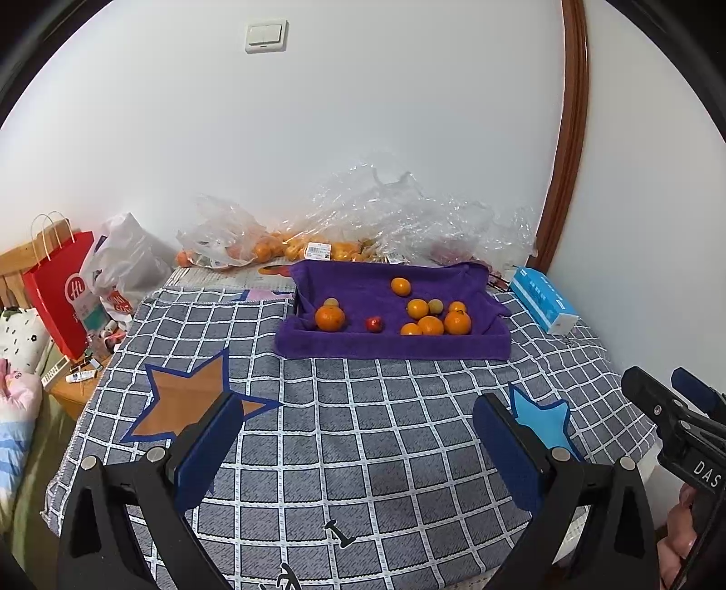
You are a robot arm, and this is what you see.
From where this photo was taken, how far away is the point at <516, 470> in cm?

approximately 6.8 centimeters

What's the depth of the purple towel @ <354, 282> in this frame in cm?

approximately 51.3 centimeters

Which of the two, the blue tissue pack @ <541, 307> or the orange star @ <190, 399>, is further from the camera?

the blue tissue pack

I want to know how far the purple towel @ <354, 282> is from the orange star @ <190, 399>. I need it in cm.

approximately 34.4 centimeters

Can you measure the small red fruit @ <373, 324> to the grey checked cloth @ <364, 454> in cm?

approximately 19.4 centimeters

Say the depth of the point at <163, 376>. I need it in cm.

approximately 29.0 centimeters

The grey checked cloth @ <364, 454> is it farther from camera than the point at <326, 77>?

no

